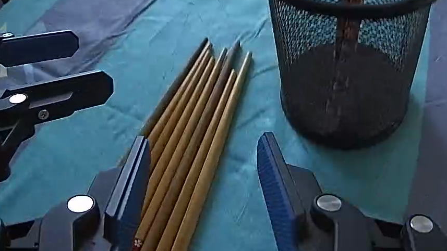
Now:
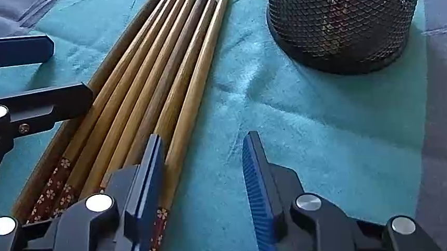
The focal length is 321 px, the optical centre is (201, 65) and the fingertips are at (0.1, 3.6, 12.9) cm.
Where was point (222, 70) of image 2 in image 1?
[236, 143]
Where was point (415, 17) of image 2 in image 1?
[414, 90]
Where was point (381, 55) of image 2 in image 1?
[379, 129]
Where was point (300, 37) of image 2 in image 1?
[306, 115]
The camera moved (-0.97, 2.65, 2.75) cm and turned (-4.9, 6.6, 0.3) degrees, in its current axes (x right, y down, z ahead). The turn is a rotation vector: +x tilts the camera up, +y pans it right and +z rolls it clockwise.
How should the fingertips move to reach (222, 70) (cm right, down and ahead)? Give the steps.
Same point in image 1: (236, 143)
Lens distortion: small
Corrected for the turn = (236, 143) rotated by (4.9, -6.6, -0.3) degrees = (199, 114)
Parallax in y = 114 - 70 = 44 px
Pixels from centre = 114 - 65 = 49 px
Depth = (focal length * move down - pixels from centre * move ahead) / parallax = (321 * 2.65 - 49 * 2.75) / 44 = (850.65 - 134.75) / 44 = 715.9 / 44 = 16.3 cm
Right of the camera = (x - centre x) * depth / focal length = (222 - 201) * 16.3 / 321 = 1.1 cm
Down from the camera = (y - centre y) * depth / focal length = (70 - 65) * 16.3 / 321 = 0.3 cm
From the fingertips = (right, down, depth) - fingertips = (1.1, 0.3, 16.3) - (0.1, 3.6, 12.9) = (1.0, -3.3, 3.4) cm
Between the fingers? no
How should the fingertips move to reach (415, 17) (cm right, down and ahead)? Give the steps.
Same point in image 1: (414, 90)
Lens distortion: large, but it has little effect on this depth
Corrected for the turn = (414, 90) rotated by (4.9, -6.6, -0.3) degrees = (364, 61)
Parallax in x = 364 - 415 = -51 px
Pixels from centre = 364 - 201 = 163 px
Depth = (focal length * move right - pixels from centre * move ahead) / parallax = (321 * (-0.97) - 163 * 2.75) / (-51) = (-311.37 - 448.25) / (-51) = -759.62 / (-51) = 14.9 cm
Right of the camera ~ 12.0 cm
Down from the camera ~ -2.7 cm
From the fingertips = (right, down, depth) - fingertips = (12.0, -2.7, 14.9) - (0.1, 3.6, 12.9) = (11.9, -6.3, 2.0) cm
Between the fingers? no
